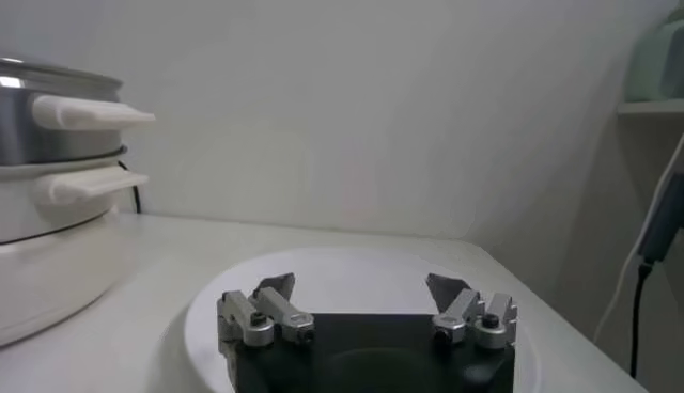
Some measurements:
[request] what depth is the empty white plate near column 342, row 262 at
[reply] 46.9 centimetres or so.
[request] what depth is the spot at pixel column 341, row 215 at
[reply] 65.2 centimetres or so.
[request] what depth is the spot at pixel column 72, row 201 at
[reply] 27.7 centimetres or so.
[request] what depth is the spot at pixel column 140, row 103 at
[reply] 59.9 centimetres or so.
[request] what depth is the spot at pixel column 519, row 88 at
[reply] 60.4 centimetres or so.
